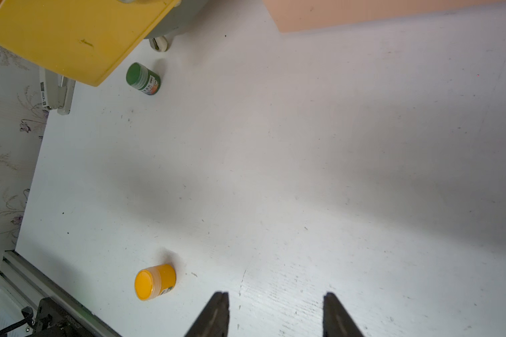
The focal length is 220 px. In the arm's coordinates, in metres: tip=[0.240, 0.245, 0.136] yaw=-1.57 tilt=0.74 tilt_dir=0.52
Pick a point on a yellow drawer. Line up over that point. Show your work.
Yellow drawer: at (58, 21)
Where the gripper would land: (327, 255)
Offset right in the image ≈ -0.197 m
Offset up in the image ≈ 0.189 m
Image right, in the arm's axes = (cos(yaw), sin(yaw)) = (cos(-1.57), sin(-1.57)) = (0.001, -1.000)
Image up, in the arm's axes = (-sin(yaw), cos(yaw)) = (1.000, 0.001)
Move = offset right × image right + offset up × image up = -0.197 × (0.001, -1.000) + 0.189 × (1.000, 0.001) = (0.189, 0.197) m
New position = tip + move = (0.240, 0.245) + (0.189, 0.197) = (0.429, 0.442) m
Distance to move = √(0.189² + 0.197²) = 0.273 m
Lined up to begin with (within 0.02 m)? 0.273 ≥ 0.02, so no
